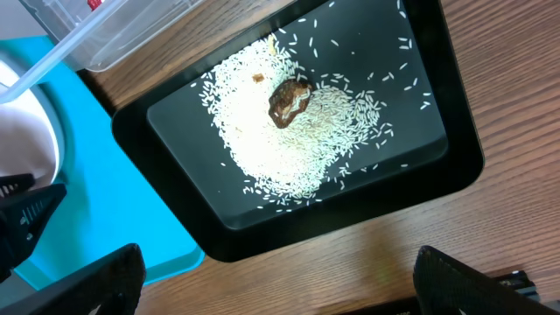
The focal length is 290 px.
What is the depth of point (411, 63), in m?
0.23
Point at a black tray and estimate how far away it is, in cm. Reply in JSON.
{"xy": [162, 129], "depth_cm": 28.3}
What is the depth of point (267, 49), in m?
0.23
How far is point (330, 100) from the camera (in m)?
0.25
